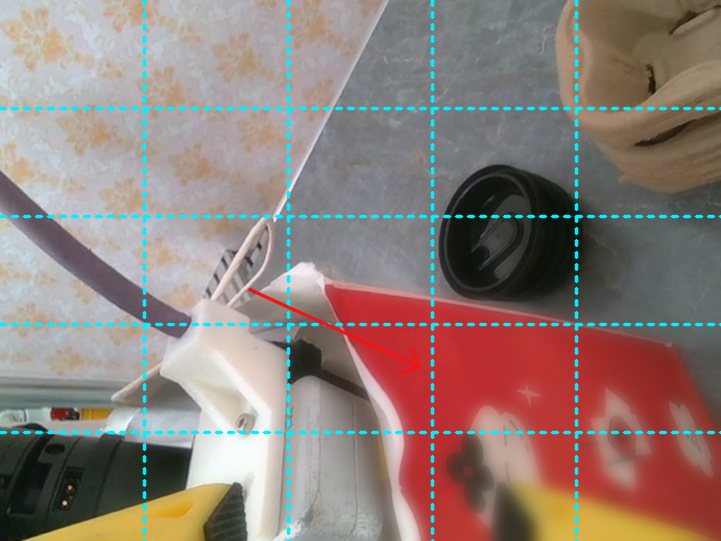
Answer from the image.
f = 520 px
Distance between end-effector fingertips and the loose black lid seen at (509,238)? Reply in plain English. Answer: The gap from the gripper tips to the loose black lid seen at (509,238) is around 270 mm.
